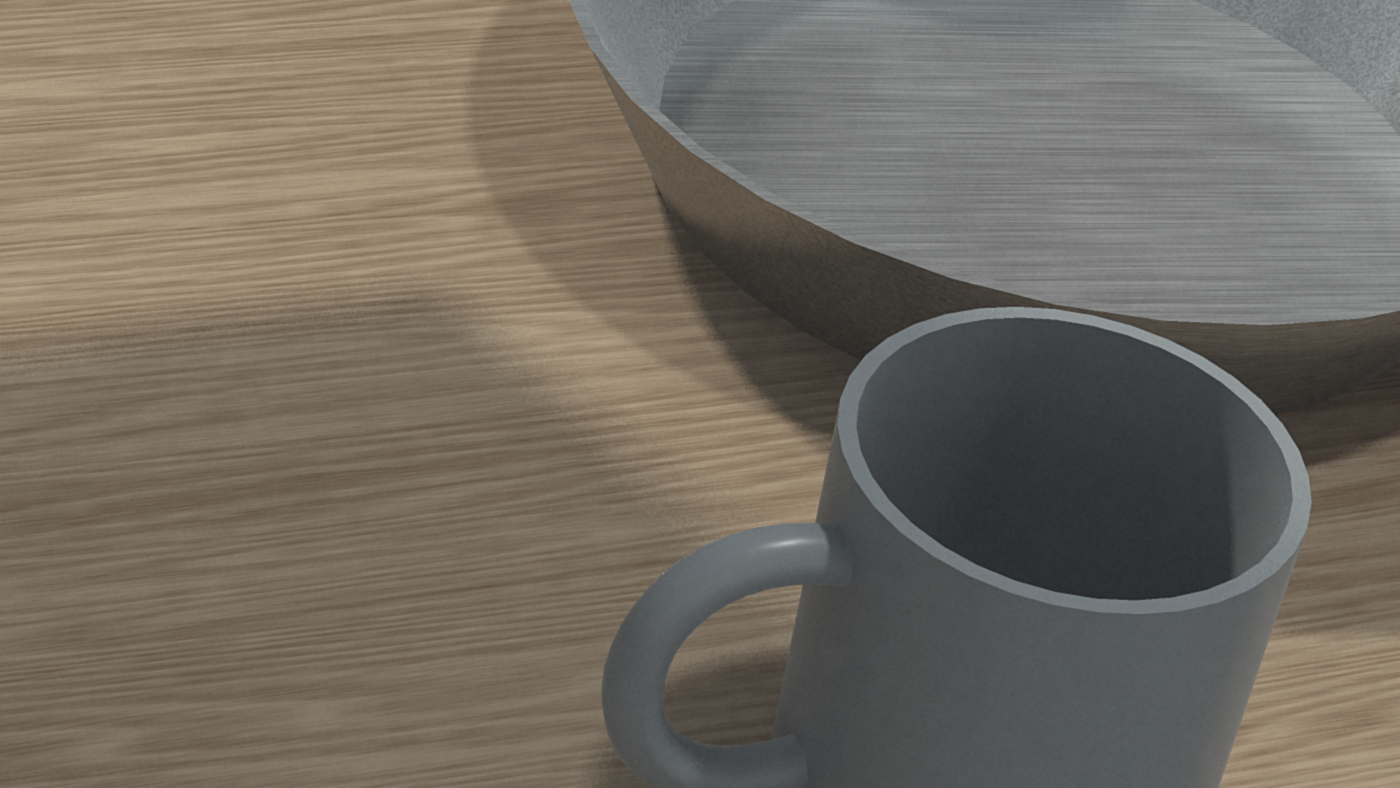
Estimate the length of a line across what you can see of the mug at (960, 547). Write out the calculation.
True span ≈ 9.3 cm
Edge pixels: (700, 547), (1300, 547)
Apparent span = 1300 - 700 = 600 px
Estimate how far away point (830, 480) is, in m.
0.463
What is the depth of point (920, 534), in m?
0.441
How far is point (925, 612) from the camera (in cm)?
44.4
